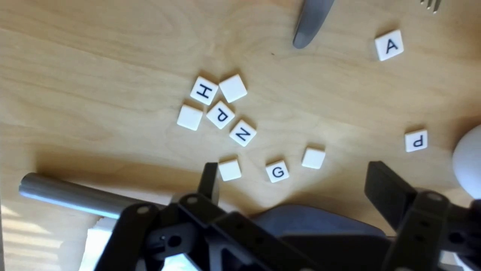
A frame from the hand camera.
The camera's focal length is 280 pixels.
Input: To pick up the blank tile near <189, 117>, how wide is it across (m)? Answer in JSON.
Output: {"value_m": 0.02}
